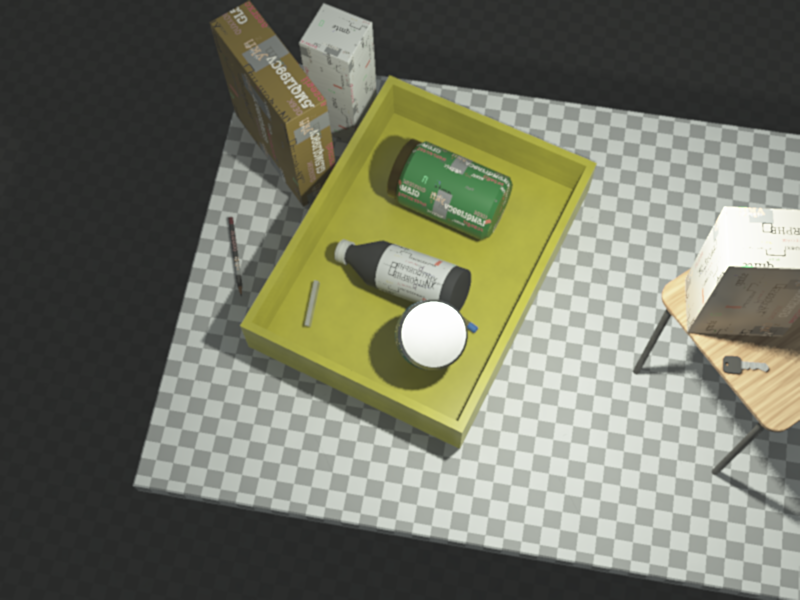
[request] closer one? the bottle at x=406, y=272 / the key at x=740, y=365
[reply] the key
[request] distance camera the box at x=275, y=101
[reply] 1.33 metres
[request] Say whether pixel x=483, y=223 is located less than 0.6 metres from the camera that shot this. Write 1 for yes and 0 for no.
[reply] 0
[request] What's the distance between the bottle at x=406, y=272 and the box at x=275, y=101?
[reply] 0.26 metres
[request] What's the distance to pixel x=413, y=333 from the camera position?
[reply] 1.34 metres
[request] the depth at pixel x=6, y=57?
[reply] 2.43 metres
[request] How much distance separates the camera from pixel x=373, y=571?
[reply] 2.00 metres
